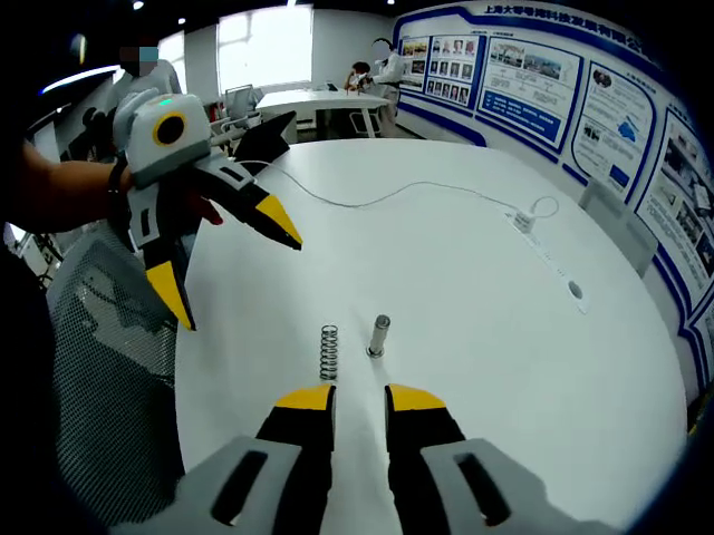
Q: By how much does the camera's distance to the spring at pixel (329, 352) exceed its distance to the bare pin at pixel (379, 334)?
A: About 3.0 centimetres.
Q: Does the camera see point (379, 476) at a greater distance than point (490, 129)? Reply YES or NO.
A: NO
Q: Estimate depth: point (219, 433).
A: Roughly 14.7 centimetres.
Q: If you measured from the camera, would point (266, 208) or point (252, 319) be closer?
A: I'd say point (266, 208).
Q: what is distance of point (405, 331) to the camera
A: 23.5 centimetres or so.
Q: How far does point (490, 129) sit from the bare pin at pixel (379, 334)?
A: Around 279.9 centimetres.
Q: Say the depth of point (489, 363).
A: Close to 21.0 centimetres.
